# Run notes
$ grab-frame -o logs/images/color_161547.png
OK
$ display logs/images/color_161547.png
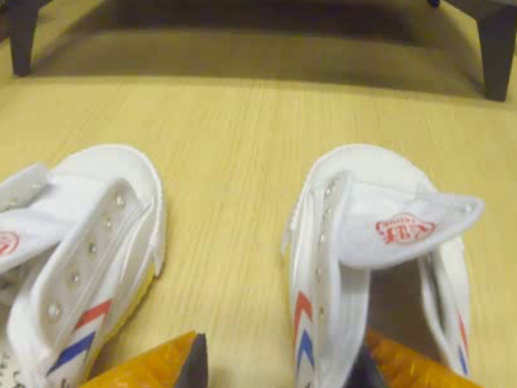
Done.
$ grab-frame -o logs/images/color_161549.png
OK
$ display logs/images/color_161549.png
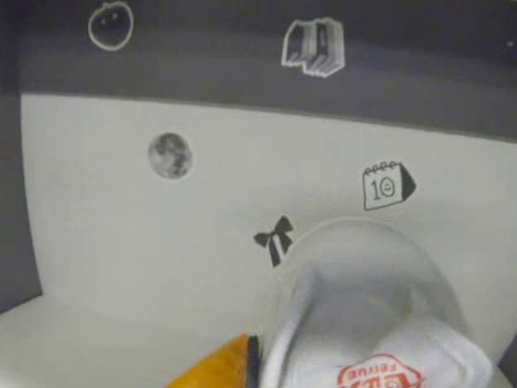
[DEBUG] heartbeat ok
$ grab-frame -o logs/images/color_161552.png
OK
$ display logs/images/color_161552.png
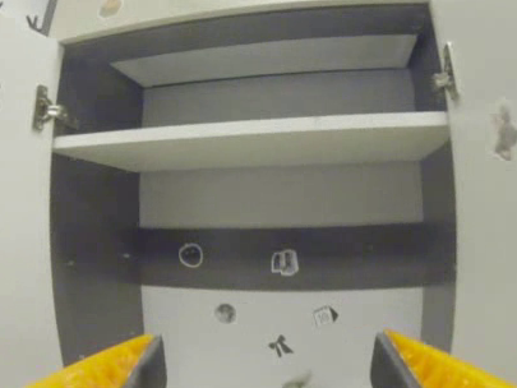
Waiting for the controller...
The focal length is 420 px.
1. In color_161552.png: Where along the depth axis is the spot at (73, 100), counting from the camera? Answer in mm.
approx. 502 millimetres
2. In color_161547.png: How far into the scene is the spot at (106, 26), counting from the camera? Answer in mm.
approx. 435 millimetres
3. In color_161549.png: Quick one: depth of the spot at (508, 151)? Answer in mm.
approx. 267 millimetres
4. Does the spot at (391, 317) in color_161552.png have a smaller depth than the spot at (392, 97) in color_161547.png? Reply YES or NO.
NO
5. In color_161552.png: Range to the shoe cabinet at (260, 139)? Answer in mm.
approx. 433 millimetres
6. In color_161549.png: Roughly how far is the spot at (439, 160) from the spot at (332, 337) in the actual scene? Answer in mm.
approx. 204 millimetres
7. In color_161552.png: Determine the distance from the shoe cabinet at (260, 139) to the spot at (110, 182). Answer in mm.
approx. 302 millimetres
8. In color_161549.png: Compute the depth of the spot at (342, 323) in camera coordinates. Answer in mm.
approx. 135 millimetres
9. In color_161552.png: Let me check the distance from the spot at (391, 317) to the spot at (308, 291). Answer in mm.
approx. 147 millimetres
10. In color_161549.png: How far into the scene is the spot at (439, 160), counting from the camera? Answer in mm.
approx. 281 millimetres
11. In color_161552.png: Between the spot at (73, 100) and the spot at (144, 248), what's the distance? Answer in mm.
approx. 335 millimetres
